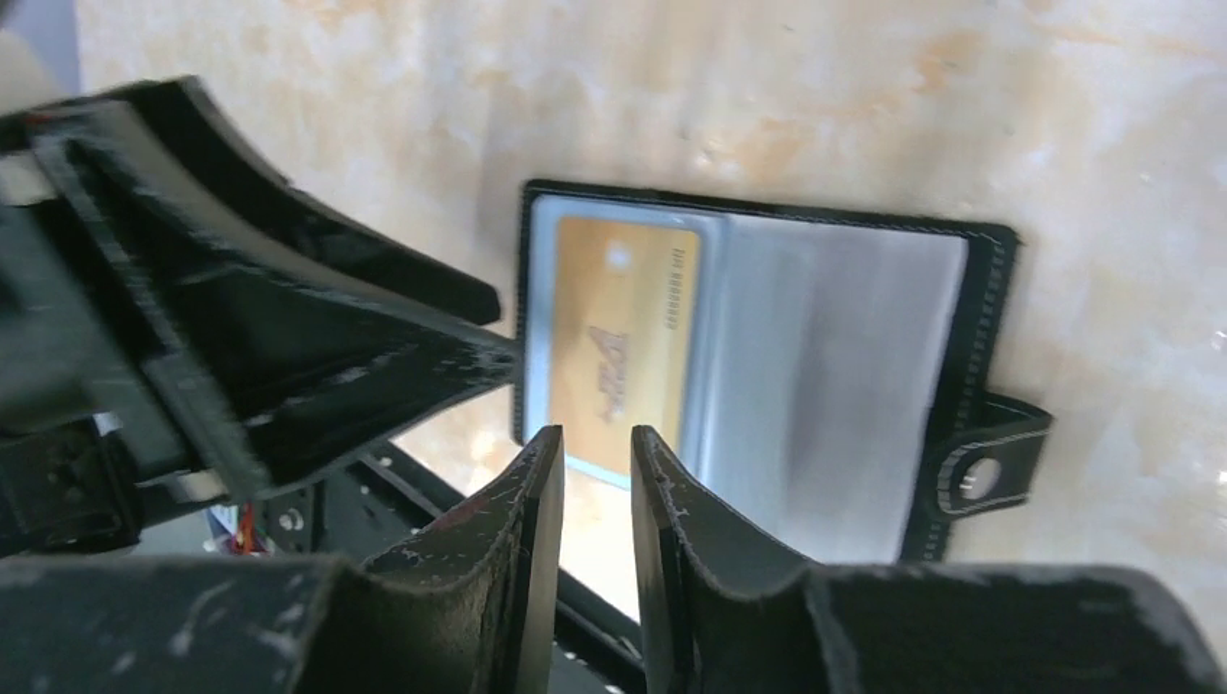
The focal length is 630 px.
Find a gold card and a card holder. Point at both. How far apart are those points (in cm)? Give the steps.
Gold card: at (628, 263), depth ≈ 20.0 cm
Card holder: at (769, 328), depth ≈ 18.6 cm
Difference in the image plane ≈ 4.6 cm
Depth difference = 20.0 - 18.6 = 1.4 cm
Distance = √(difference in the image plane² + depth difference²) = √(4.6² + 1.4²) = 4.8 cm
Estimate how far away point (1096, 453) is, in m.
0.147
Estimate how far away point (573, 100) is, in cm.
21.5
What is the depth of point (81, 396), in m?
0.156
